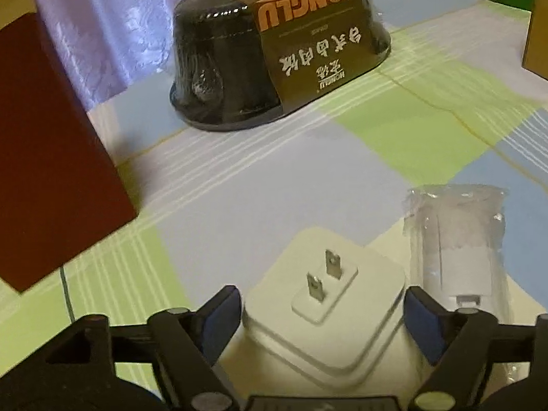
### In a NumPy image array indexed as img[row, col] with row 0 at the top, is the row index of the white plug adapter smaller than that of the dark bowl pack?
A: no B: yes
A

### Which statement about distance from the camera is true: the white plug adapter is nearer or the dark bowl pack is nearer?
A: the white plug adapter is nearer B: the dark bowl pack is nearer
A

